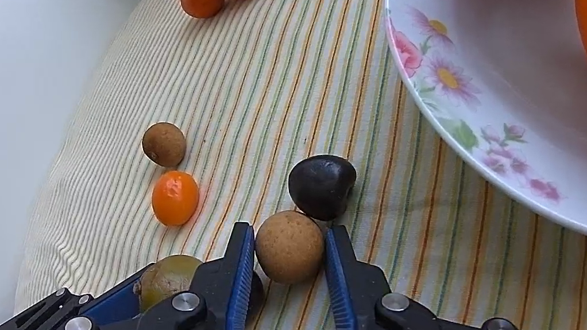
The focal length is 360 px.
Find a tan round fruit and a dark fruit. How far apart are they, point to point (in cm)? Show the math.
Tan round fruit: at (290, 253), depth ~ 11.4 cm
Dark fruit: at (321, 185), depth ~ 12.3 cm
Gap in the image plane ~ 2.5 cm
Depth gap = 12.3 - 11.4 = 0.9 cm
Total distance = sqrt(gap in the image plane**2 + depth gap**2) = sqrt(2.5**2 + 0.9**2) = 2.7 cm
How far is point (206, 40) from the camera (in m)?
0.251
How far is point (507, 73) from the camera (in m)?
0.105
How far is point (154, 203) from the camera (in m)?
0.169
